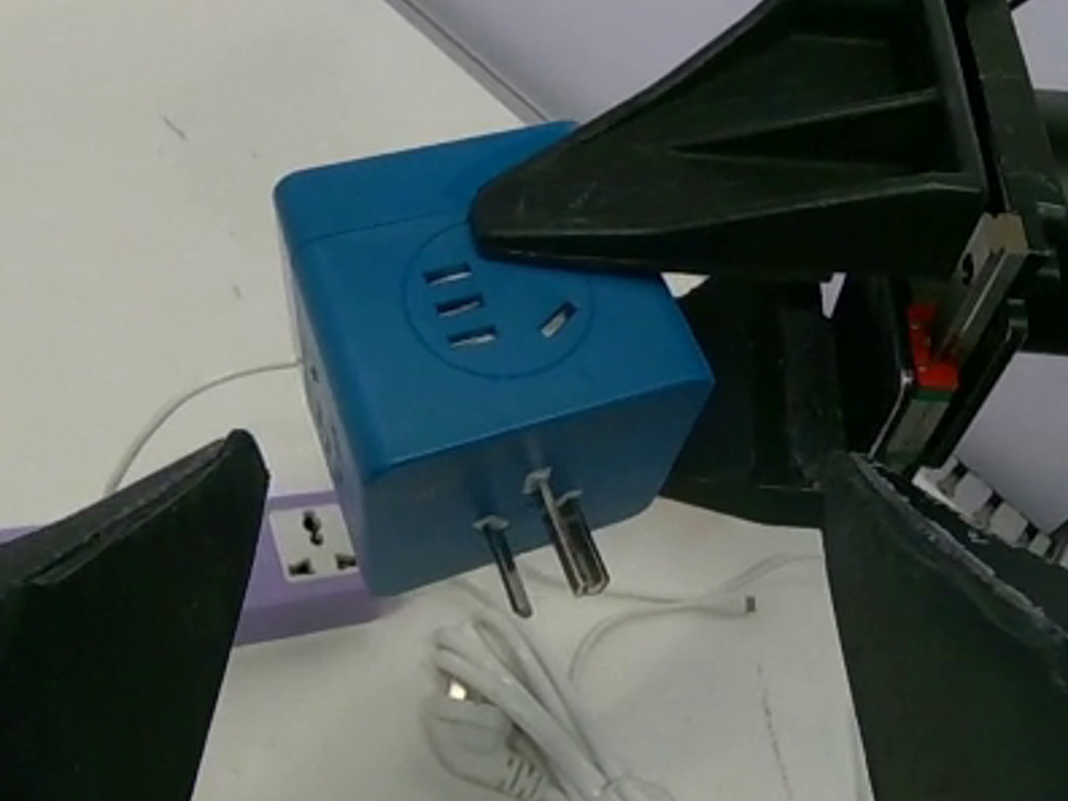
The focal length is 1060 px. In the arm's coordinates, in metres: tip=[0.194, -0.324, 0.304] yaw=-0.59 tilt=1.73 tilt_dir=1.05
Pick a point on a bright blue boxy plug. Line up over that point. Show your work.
Bright blue boxy plug: at (462, 376)
Spot straight below the gripper: below the picture
Error right in the picture ≈ -0.012 m
Error up in the picture ≈ 0.018 m
Picture right, in the arm's axes = (cos(yaw), sin(yaw)) = (cos(-0.59), sin(-0.59)) = (0.831, -0.556)
Picture up, in the arm's axes = (-sin(yaw), cos(yaw)) = (0.556, 0.831)
Move = error right × picture right + error up × picture up = -0.012 × (0.831, -0.556) + 0.018 × (0.556, 0.831) = (0.000, 0.022) m
New position = tip + move = (0.194, -0.324) + (0.000, 0.022) = (0.194, -0.302) m
Distance to move = √(0.000² + 0.022²) = 0.022 m
Lined up before the move (within 0.02 m)? 0.022 ≥ 0.02, so no
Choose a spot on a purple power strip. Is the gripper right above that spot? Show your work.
Purple power strip: at (289, 605)
Spot straight below the gripper: below the picture
Error right in the picture ≈ -0.011 m
Error up in the picture ≈ 0.143 m
Picture right, in the arm's axes = (cos(yaw), sin(yaw)) = (cos(-0.59), sin(-0.59)) = (0.831, -0.556)
Picture up, in the arm's axes = (-sin(yaw), cos(yaw)) = (0.556, 0.831)
Move = error right × picture right + error up × picture up = -0.011 × (0.831, -0.556) + 0.143 × (0.556, 0.831) = (0.070, 0.125) m
New position = tip + move = (0.194, -0.324) + (0.070, 0.125) = (0.264, -0.199) m
Distance to move = √(0.070² + 0.125²) = 0.143 m
Lined up (within 0.02 m)? 0.143 ≥ 0.02, so no
